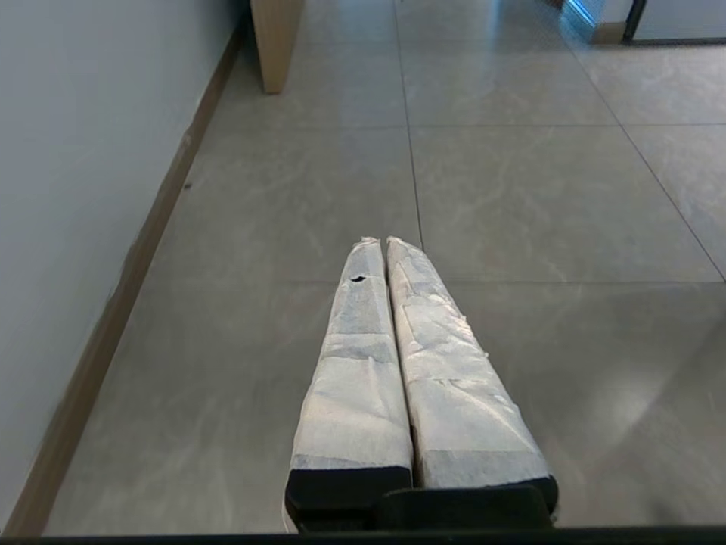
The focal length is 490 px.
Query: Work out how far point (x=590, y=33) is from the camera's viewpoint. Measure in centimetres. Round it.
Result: 187 centimetres
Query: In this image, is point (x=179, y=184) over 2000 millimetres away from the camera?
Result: no
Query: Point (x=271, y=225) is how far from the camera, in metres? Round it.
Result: 1.16 metres
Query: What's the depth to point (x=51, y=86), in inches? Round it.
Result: 29 inches
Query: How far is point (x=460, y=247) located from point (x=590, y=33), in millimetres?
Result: 1287 millimetres
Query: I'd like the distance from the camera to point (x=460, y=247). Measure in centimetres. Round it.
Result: 111 centimetres
